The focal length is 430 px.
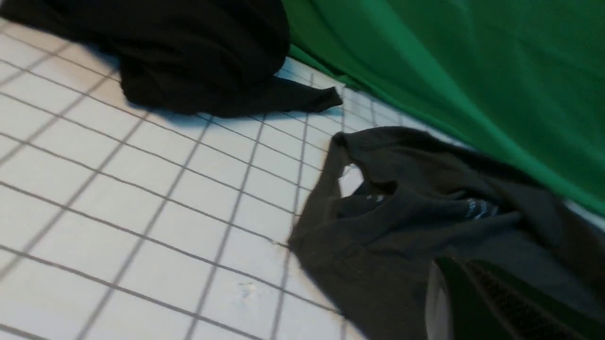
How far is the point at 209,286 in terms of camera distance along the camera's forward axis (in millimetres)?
254

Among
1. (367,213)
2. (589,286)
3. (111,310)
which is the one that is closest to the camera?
(111,310)

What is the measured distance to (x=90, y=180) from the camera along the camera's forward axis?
0.904 ft

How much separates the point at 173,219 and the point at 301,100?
24.6cm

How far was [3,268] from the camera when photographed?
20.6cm

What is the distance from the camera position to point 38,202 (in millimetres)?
245

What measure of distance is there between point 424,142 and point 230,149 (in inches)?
9.34

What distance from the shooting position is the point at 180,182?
31.1 cm

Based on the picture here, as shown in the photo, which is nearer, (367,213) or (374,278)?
(374,278)

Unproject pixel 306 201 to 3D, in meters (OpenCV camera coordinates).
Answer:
(0.002, 0.022, 0.361)

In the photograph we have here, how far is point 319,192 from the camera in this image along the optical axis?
0.37 metres

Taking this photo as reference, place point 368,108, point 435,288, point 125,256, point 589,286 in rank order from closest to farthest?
point 435,288 → point 125,256 → point 589,286 → point 368,108

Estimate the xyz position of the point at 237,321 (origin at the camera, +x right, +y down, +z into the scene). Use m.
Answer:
(-0.038, 0.084, 0.244)

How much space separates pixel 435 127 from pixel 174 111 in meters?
0.42

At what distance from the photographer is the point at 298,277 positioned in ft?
0.96

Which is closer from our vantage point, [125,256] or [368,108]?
[125,256]

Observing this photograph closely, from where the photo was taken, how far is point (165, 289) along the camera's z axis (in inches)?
9.37

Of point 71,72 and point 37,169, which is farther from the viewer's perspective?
point 71,72

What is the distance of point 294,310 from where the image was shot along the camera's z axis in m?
0.27

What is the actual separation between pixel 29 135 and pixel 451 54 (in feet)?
1.72

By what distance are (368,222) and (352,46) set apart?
0.34 meters

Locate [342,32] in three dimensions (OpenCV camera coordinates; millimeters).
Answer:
(53, -199, 595)

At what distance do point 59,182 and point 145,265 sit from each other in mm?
78
